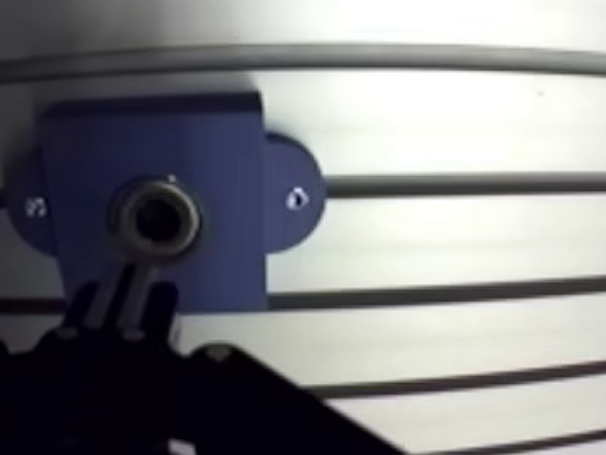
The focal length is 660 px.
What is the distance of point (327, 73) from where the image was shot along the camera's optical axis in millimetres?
228

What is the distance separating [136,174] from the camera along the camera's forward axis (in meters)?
0.214

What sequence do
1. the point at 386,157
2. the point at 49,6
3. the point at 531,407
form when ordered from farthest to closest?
1. the point at 531,407
2. the point at 386,157
3. the point at 49,6

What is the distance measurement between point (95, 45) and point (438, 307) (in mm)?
174

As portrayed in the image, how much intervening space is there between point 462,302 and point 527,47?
11.1 centimetres

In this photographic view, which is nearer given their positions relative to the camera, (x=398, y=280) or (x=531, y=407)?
(x=398, y=280)

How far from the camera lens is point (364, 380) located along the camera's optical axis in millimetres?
291

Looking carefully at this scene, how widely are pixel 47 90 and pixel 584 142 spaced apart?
8.17 inches

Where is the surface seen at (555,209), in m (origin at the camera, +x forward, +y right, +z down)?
(0.262, 0.105, -0.007)

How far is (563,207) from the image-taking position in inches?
10.29

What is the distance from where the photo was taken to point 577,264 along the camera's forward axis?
0.274 metres

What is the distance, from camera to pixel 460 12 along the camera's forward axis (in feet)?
0.727

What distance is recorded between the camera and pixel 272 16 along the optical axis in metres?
0.217

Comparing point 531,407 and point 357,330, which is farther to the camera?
point 531,407

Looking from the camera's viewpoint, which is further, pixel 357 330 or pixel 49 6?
pixel 357 330

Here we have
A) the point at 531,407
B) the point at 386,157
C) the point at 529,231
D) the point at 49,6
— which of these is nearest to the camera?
the point at 49,6

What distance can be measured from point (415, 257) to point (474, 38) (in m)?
0.090

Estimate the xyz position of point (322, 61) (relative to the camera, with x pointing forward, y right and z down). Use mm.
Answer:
(232, 7, -59)

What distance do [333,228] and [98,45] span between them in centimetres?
11.1

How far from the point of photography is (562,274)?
276 mm

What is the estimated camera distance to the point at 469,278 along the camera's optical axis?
0.271 m

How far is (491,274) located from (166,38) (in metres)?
0.162

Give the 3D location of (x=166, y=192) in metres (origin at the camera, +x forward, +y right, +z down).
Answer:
(0.217, -0.046, -0.012)
